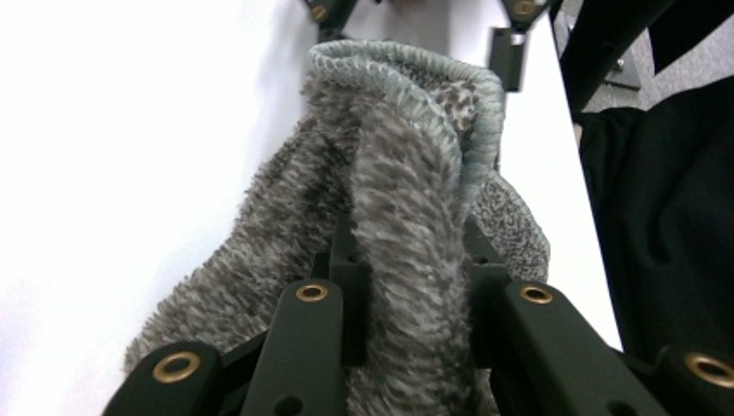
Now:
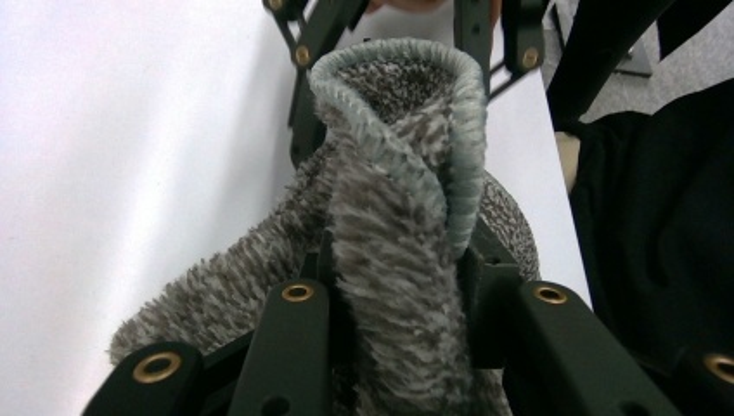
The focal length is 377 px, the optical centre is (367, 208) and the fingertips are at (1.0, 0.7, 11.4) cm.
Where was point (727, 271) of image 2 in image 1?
[727, 249]
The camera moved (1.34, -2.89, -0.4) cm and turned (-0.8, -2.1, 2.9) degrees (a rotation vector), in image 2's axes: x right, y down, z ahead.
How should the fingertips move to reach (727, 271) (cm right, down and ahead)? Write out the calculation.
In image 1: (727, 249)
Lens distortion: small
Corrected for the turn = (727, 249) rotated by (0.8, 2.1, -2.9) degrees = (756, 226)
Parallax in y = 226 - 271 = -45 px
Pixels from centre = 226 - 208 = 18 px
Depth = (focal length * move down - pixels from centre * move ahead) / parallax = (377 * (-2.89) - 18 * (-0.4)) / (-45) = (-1089.53 - (-7.2)) / (-45) = -1082.33 / (-45) = 24.1 cm
Right of the camera: about 23.3 cm
Down from the camera: about 4.0 cm
Offset = (right, down, depth) - fingertips = (23.3, 4.0, 24.1) - (1.0, 0.7, 11.4) = (22.3, 3.3, 12.7) cm
Between the fingers? no
